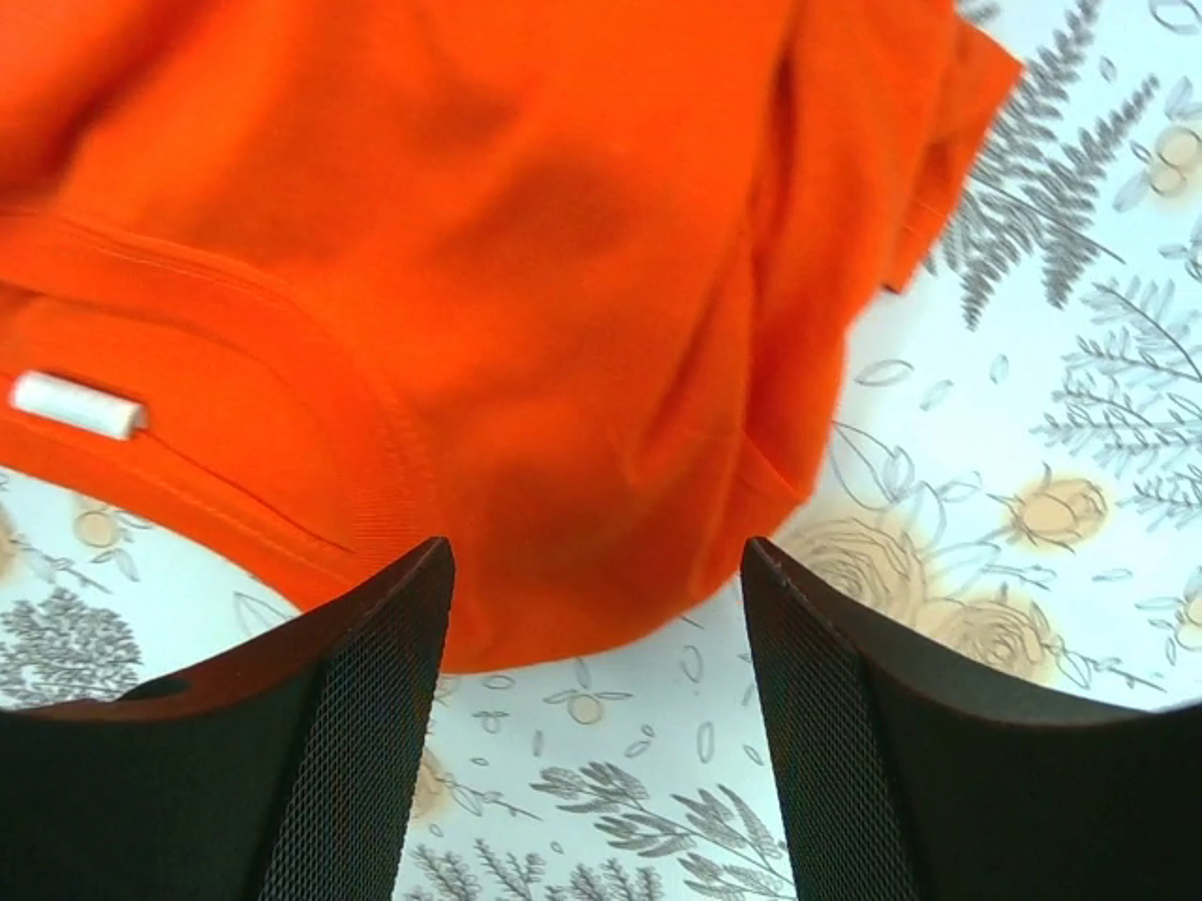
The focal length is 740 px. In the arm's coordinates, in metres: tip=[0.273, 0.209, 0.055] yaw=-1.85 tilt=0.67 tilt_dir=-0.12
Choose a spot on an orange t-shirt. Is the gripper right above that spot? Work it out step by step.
Orange t-shirt: at (508, 276)
Where the gripper would land: (612, 510)
Gap right in the image ≈ -0.024 m
Gap up in the image ≈ 0.055 m
Image right, in the arm's axes = (cos(yaw), sin(yaw)) = (cos(-1.85), sin(-1.85)) = (-0.276, -0.961)
Image up, in the arm's axes = (-sin(yaw), cos(yaw)) = (0.961, -0.276)
Move = gap right · image right + gap up · image up = -0.024 · (-0.276, -0.961) + 0.055 · (0.961, -0.276) = (0.059, 0.008) m
New position = tip + move = (0.273, 0.209) + (0.059, 0.008) = (0.332, 0.217) m
Distance to move = √(0.059² + 0.008²) = 0.060 m
Lined up (within 0.02 m)? 0.060 ≥ 0.02, so no
